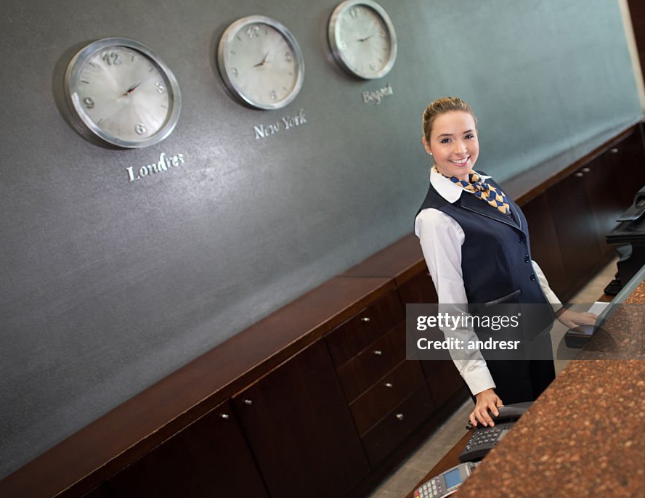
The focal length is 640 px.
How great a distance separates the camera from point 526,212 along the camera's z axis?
13.7 feet

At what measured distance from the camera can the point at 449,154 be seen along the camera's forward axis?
211cm

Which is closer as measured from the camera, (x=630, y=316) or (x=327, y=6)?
(x=630, y=316)

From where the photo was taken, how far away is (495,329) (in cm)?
214

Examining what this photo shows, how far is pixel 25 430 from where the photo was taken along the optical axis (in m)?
2.55

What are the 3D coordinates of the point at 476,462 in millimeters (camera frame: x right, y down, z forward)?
(370, 515, 1547)

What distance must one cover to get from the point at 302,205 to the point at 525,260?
1.70m

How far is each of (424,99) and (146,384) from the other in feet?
9.10

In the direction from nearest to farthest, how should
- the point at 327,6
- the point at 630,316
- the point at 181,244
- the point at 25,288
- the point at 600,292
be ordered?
the point at 630,316 → the point at 25,288 → the point at 181,244 → the point at 327,6 → the point at 600,292

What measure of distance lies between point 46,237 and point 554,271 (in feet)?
10.9

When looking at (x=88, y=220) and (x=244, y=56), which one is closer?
(x=88, y=220)

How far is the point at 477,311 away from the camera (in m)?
2.10

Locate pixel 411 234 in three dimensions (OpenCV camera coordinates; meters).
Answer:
(0.60, -0.10, 4.32)

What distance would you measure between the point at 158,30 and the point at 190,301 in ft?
4.28

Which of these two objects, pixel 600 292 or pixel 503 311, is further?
pixel 600 292

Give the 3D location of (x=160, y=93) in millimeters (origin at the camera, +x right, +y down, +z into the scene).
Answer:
(-754, -724, 2974)

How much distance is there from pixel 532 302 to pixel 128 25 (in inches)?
84.6

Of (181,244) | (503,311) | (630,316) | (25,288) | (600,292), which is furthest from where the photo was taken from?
(600,292)

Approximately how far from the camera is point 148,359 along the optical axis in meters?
2.94

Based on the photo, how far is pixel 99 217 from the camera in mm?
2798

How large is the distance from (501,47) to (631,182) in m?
1.60

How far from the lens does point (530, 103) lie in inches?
215

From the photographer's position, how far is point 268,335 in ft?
10.1
